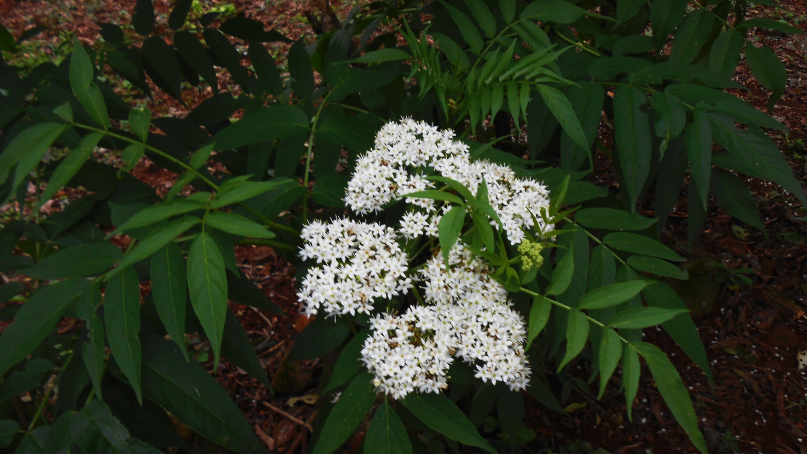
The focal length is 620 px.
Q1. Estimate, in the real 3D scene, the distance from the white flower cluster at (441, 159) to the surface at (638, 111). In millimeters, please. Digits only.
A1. 142

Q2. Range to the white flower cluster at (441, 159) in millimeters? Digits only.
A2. 401

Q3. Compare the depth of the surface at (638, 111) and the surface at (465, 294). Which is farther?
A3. surface at (638, 111)

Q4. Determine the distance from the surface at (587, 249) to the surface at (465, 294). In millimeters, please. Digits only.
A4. 95

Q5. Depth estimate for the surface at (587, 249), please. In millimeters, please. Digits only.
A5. 400

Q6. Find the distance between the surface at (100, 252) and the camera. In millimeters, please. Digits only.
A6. 363

